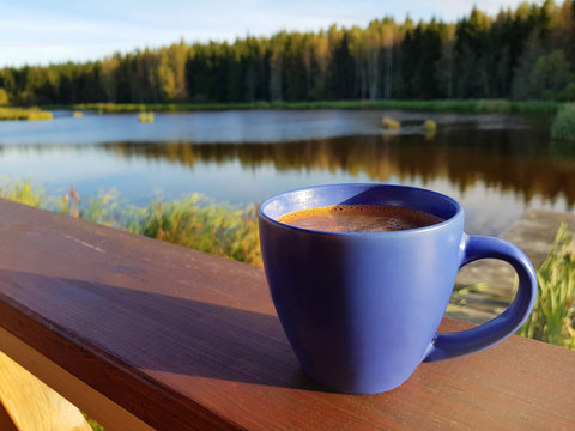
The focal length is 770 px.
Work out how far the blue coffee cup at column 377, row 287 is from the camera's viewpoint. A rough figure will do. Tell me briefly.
The depth of the blue coffee cup at column 377, row 287 is 13 inches.
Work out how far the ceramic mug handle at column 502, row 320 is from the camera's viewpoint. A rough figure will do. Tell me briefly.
The depth of the ceramic mug handle at column 502, row 320 is 14 inches.
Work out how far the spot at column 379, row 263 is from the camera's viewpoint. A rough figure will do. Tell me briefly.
The depth of the spot at column 379, row 263 is 12 inches.
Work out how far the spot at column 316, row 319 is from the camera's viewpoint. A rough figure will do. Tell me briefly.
The depth of the spot at column 316, row 319 is 13 inches.
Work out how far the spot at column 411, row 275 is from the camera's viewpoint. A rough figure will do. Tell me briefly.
The depth of the spot at column 411, row 275 is 13 inches.
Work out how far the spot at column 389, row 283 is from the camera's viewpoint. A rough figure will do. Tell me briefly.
The depth of the spot at column 389, row 283 is 13 inches.
